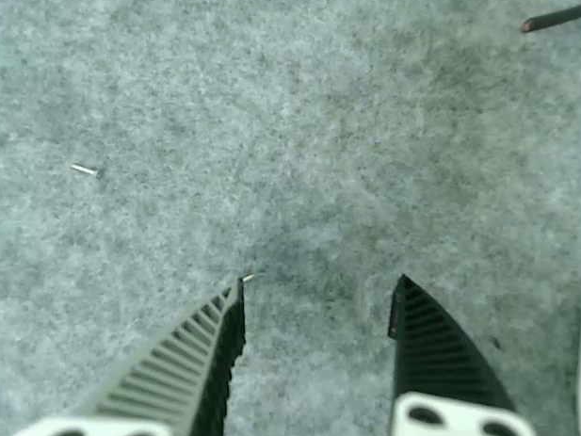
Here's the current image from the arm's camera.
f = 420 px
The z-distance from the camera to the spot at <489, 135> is 123 mm.
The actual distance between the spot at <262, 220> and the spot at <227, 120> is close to 30 mm.
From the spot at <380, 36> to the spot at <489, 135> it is 42 mm.
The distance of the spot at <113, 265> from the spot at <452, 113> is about 107 mm.
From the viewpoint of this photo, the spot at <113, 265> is 123 mm away.
